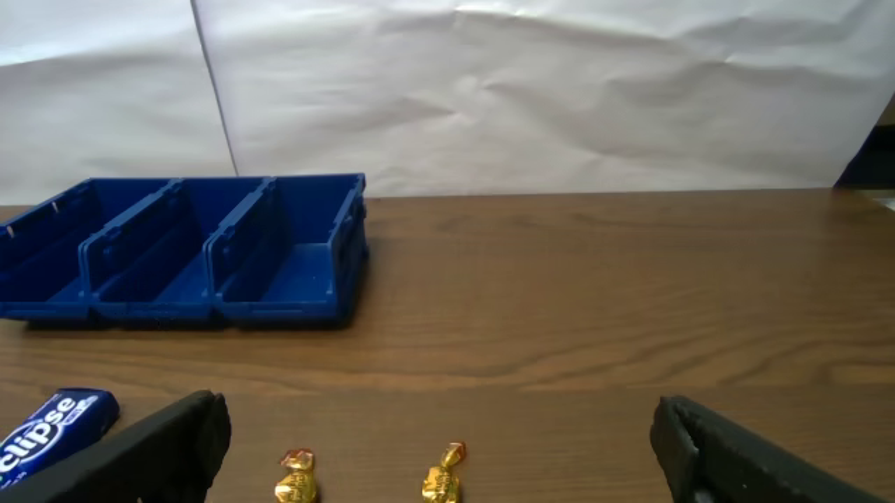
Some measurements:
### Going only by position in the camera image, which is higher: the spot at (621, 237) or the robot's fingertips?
The spot at (621, 237).

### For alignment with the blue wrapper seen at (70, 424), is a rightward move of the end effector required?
No.

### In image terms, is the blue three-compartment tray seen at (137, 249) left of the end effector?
Yes.

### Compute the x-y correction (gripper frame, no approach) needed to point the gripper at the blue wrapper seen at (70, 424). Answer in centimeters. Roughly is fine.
23 left; 15 down

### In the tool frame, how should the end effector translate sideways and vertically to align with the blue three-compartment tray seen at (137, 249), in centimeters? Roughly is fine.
28 left; 11 down

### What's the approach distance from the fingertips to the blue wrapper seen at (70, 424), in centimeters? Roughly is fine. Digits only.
12

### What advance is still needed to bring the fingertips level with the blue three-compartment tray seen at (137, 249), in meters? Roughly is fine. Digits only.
0.28

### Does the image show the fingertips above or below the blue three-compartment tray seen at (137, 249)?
Below.

